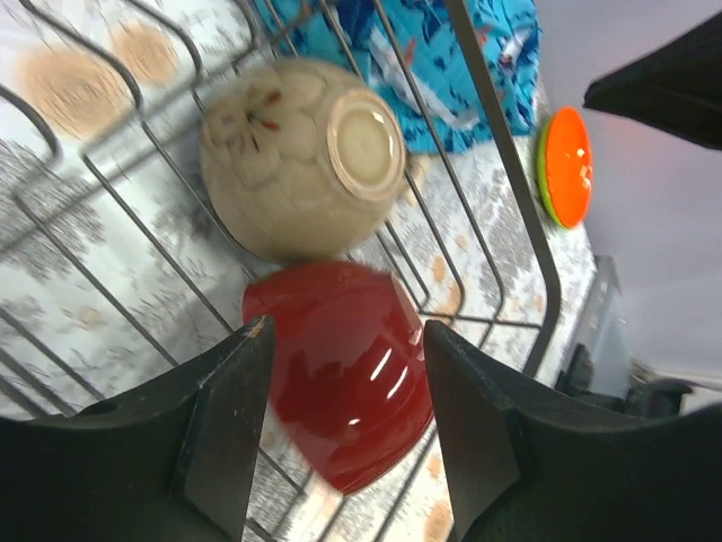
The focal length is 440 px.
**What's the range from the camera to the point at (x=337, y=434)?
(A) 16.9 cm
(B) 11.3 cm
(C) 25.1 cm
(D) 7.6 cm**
A

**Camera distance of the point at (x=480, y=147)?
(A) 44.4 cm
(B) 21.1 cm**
A

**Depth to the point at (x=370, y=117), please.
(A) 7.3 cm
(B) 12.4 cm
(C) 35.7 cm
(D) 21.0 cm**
D

